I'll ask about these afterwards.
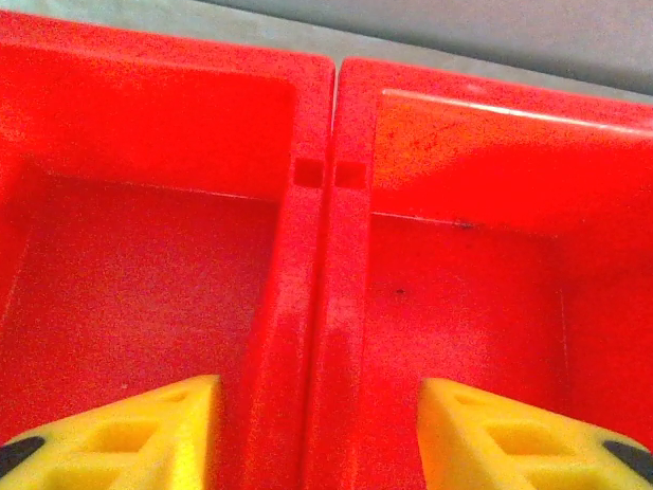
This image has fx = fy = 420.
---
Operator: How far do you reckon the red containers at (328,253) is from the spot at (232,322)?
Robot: 8.2 cm
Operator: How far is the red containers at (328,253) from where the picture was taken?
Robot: 9.1 cm
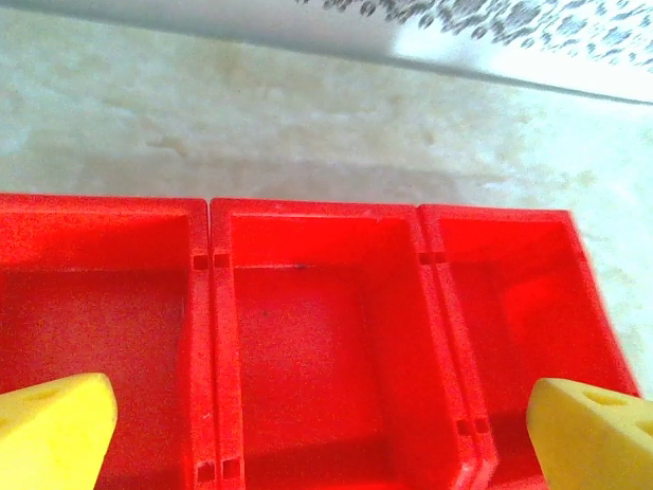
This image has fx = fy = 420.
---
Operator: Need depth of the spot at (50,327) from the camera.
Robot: 23.1 cm
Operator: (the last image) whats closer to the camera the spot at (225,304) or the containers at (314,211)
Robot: the spot at (225,304)
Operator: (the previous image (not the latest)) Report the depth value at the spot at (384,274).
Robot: 17.1 cm
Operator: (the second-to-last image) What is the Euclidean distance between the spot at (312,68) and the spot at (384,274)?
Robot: 9.1 cm
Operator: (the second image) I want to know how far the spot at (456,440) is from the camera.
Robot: 20.0 cm
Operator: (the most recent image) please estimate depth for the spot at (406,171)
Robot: 36.2 cm
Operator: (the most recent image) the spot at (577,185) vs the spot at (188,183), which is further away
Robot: the spot at (577,185)
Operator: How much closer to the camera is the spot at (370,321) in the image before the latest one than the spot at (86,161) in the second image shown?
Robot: 11.2 cm
